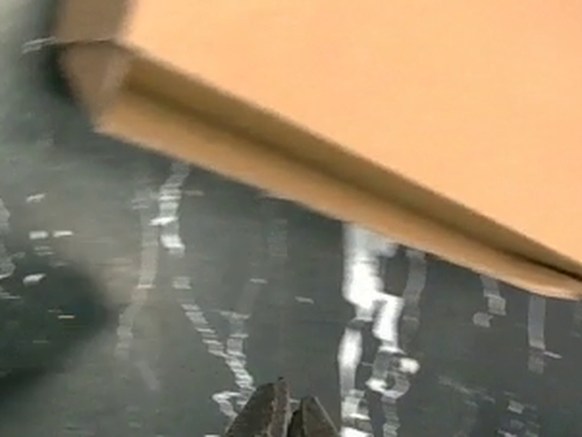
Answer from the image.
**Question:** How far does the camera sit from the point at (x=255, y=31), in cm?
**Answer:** It's about 14.4 centimeters away.

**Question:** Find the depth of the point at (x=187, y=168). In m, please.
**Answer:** Approximately 0.177 meters.

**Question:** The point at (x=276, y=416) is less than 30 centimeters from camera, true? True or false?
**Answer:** True

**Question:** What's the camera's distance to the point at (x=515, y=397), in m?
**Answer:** About 0.274 meters from the camera.

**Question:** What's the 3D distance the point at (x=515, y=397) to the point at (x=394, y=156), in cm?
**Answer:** 14.5 centimeters

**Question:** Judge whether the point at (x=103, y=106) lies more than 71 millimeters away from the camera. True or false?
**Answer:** True

